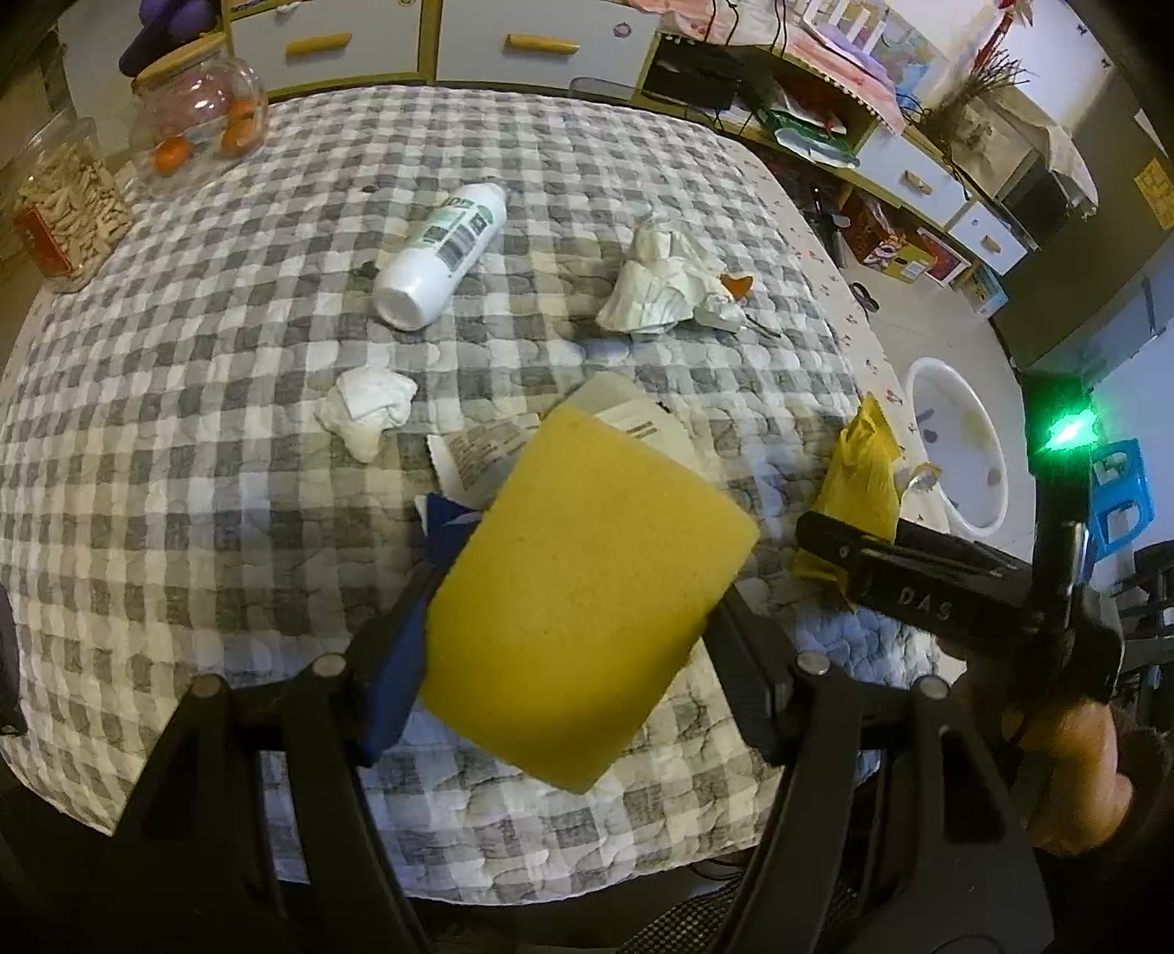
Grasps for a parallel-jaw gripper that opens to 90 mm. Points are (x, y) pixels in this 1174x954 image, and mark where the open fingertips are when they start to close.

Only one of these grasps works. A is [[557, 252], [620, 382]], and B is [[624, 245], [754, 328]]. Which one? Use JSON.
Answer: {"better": "B", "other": "slips"}

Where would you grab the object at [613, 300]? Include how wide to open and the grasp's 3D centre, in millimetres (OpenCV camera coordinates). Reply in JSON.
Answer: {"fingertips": [[610, 257], [714, 341]], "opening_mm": 74, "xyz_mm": [50, -89, 229]}

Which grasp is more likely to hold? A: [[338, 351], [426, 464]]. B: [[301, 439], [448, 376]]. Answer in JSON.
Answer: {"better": "A", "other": "slips"}

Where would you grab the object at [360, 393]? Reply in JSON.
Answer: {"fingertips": [[342, 369], [404, 456]]}

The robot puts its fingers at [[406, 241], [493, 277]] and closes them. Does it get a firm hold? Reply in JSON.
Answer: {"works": true}

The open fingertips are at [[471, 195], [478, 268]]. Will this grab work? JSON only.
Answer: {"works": false, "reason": "finger_hits_object"}

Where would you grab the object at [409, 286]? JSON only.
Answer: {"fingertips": [[400, 232], [517, 270]]}

